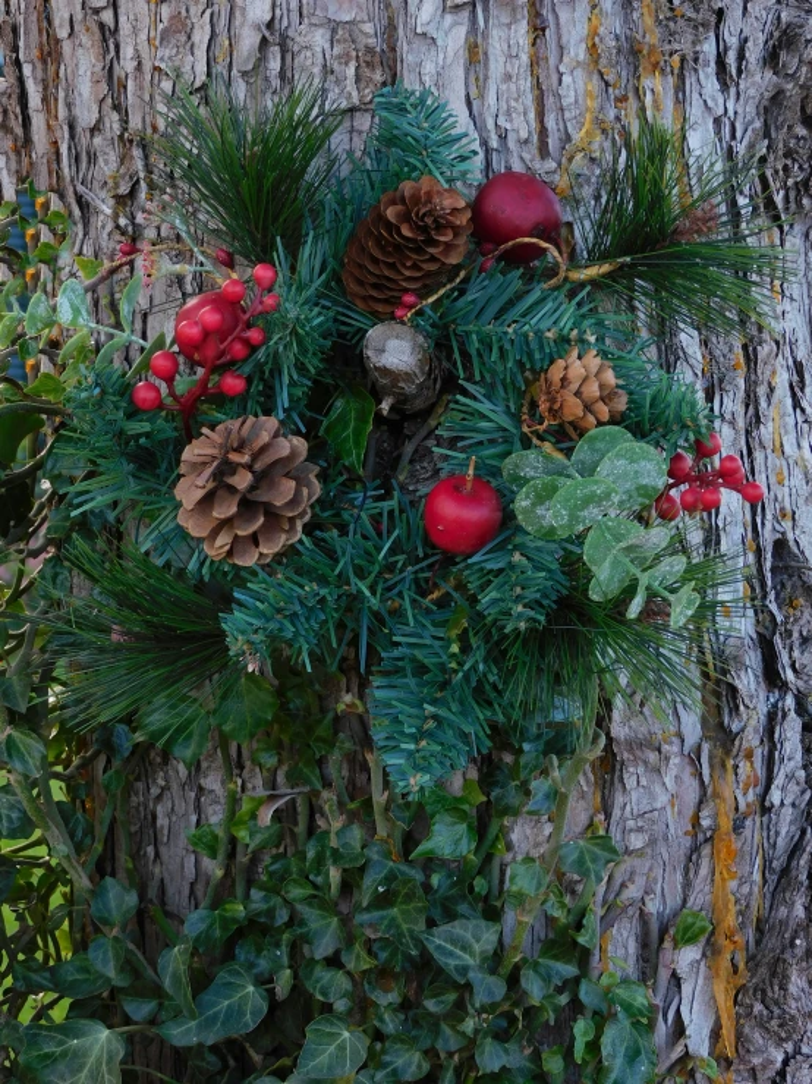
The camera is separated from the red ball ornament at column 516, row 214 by 665 millimetres.
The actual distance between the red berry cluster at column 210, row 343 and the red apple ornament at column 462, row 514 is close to 129 millimetres.
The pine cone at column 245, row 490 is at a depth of 614 millimetres.
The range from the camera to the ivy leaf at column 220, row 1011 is 695 millimetres.
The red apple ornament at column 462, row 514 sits 624 millimetres from the camera.
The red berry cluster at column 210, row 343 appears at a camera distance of 630 millimetres.
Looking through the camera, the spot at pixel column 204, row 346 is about 630 millimetres away.
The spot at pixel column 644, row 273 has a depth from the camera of 686 millimetres.
